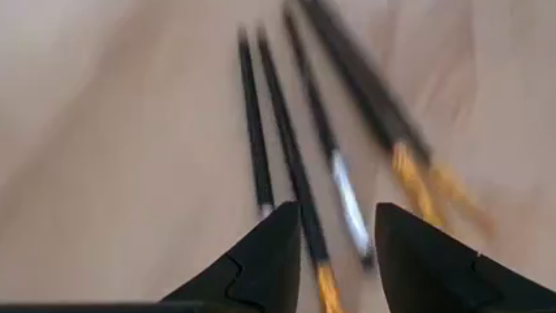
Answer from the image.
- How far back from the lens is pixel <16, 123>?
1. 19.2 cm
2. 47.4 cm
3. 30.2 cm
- 1
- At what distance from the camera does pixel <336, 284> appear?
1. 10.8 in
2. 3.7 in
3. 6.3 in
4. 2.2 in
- 3
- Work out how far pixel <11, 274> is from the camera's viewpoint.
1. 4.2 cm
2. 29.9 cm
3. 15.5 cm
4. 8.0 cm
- 3
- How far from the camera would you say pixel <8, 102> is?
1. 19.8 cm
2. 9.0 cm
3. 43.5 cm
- 1
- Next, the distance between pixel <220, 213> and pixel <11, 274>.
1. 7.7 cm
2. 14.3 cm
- 1
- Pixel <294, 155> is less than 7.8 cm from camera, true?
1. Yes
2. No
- 2
